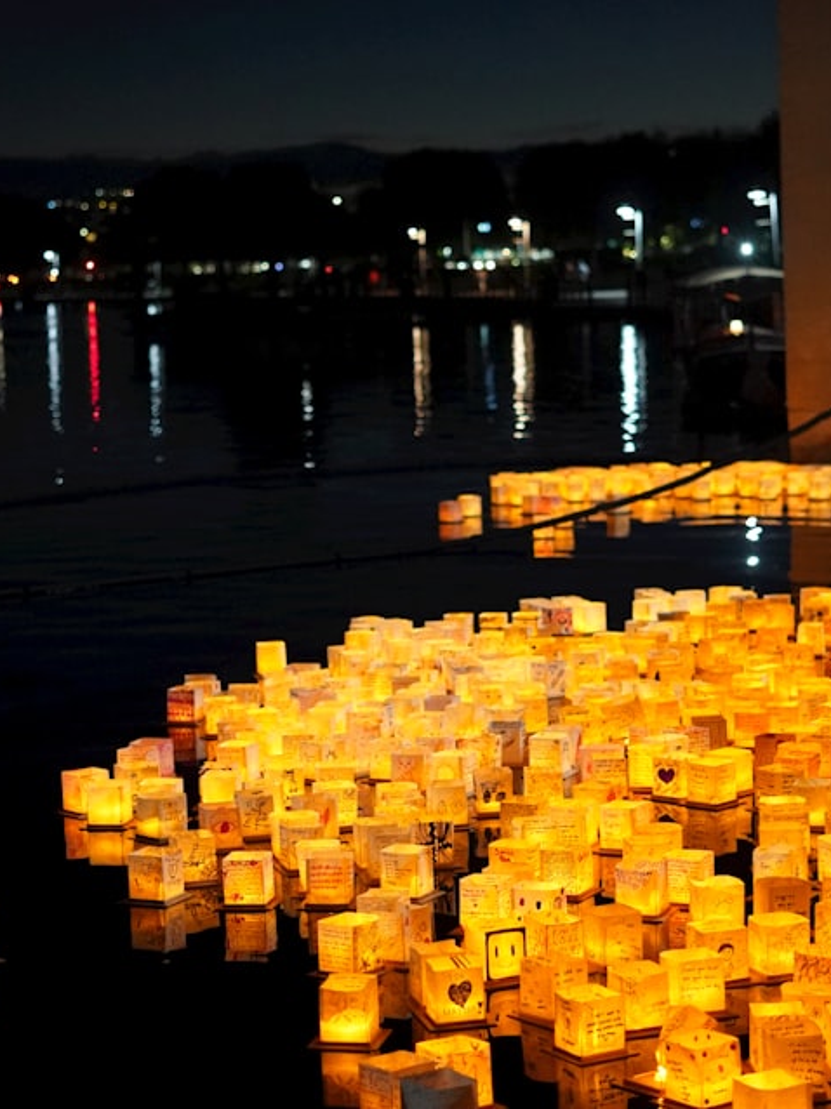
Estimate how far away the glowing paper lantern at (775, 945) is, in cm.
594.1
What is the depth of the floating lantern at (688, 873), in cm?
644.5
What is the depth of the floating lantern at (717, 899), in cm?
609.0
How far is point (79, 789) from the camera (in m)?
8.070
